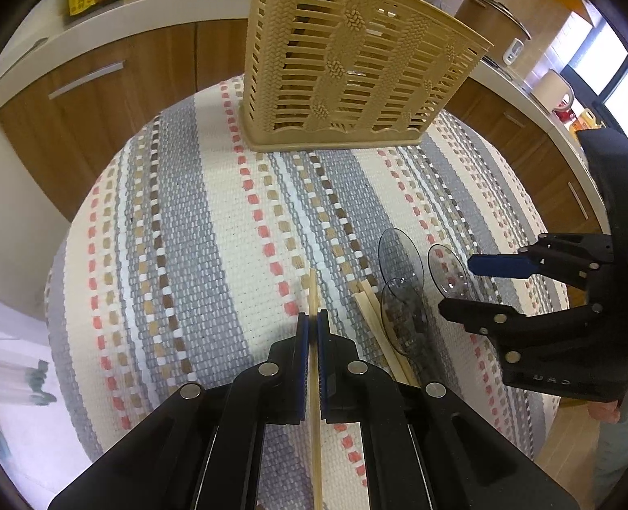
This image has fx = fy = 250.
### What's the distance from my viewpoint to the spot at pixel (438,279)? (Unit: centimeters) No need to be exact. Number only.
17

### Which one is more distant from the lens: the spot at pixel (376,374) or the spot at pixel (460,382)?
spot at pixel (460,382)

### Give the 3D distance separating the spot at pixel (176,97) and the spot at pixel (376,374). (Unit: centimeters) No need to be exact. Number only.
42

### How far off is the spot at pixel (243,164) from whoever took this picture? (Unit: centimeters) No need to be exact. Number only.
17

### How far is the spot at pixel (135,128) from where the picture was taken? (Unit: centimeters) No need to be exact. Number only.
30

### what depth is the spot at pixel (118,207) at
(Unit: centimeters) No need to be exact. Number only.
14

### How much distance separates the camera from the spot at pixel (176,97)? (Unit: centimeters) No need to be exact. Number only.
28

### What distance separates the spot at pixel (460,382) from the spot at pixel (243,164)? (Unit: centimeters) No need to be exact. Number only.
23

